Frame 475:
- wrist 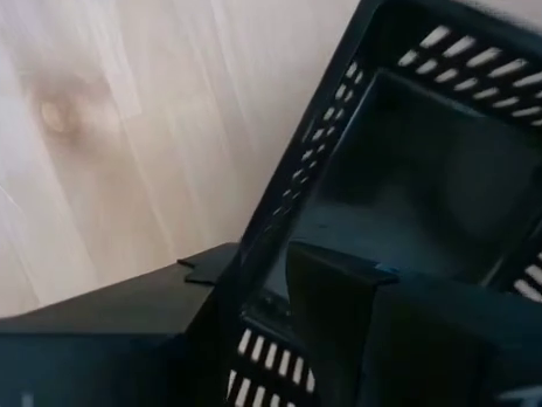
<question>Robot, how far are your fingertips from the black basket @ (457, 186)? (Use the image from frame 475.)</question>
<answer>Approximately 90 mm</answer>
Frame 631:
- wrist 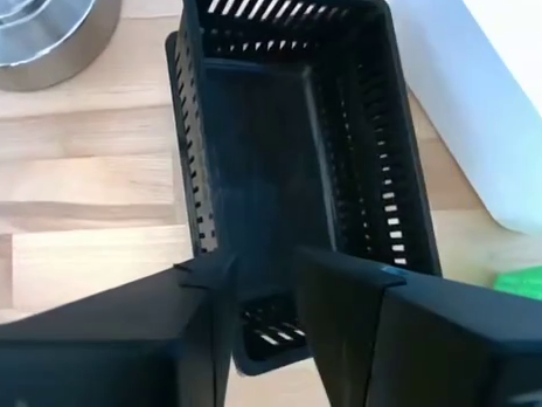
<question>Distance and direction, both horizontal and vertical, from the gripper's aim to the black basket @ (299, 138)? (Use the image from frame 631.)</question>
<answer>Right 37 mm; up 9 mm</answer>
